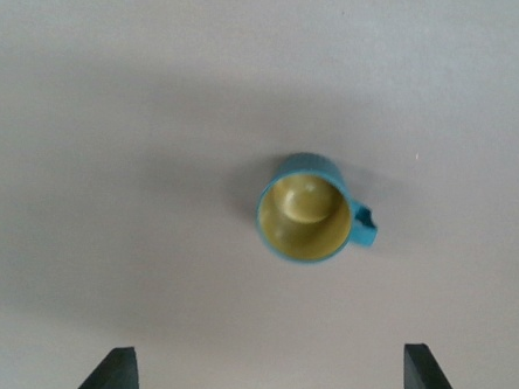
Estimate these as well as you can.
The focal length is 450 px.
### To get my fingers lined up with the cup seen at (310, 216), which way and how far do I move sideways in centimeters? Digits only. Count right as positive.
2.3

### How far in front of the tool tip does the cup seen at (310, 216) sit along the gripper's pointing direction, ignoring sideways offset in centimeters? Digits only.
30.2

